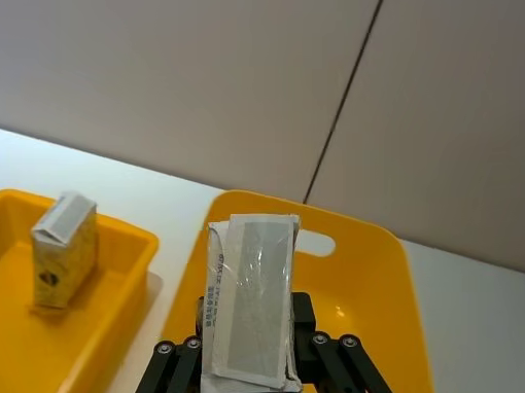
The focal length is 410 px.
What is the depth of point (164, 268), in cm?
48.2
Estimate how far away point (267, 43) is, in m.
0.464
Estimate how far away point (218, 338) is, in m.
0.144
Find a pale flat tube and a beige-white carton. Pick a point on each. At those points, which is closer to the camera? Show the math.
Pale flat tube: at (252, 293), depth ≈ 14.7 cm
Beige-white carton: at (65, 252), depth ≈ 34.7 cm
Depths: 14.7 < 34.7
Closer: pale flat tube
